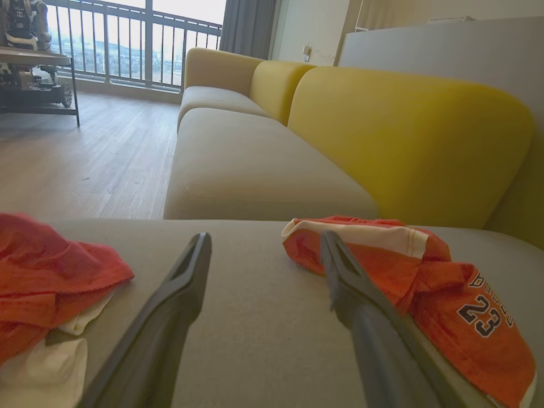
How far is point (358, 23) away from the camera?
164.9 centimetres

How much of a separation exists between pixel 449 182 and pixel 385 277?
55.1 cm

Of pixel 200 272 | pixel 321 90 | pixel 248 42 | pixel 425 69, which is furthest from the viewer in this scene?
pixel 248 42

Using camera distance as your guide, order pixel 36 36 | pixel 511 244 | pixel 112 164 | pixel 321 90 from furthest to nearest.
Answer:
pixel 36 36
pixel 112 164
pixel 321 90
pixel 511 244

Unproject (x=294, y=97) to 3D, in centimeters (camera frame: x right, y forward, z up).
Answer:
(12.4, 152.0, 58.5)

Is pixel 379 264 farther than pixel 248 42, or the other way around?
pixel 248 42

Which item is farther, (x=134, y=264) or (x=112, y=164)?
(x=112, y=164)

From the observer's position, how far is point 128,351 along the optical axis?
0.212 ft

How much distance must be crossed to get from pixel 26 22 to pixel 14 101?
0.56 meters

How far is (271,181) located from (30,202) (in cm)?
96.2

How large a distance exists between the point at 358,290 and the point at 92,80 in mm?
3756

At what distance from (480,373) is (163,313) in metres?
0.33

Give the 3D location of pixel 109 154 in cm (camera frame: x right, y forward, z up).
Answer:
(-91.9, 152.2, 27.6)

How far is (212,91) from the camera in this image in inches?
83.04

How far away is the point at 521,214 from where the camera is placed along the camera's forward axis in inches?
29.55

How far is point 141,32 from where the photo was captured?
289.5 cm

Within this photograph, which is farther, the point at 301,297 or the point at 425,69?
the point at 425,69

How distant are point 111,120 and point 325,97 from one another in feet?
5.75

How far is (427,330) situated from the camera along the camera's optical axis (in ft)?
1.01

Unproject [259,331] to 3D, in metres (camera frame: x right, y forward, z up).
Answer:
(-0.012, 0.276, -0.125)

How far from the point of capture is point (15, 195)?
40.28 inches

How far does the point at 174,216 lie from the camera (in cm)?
64.5

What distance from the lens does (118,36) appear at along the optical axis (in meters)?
2.85
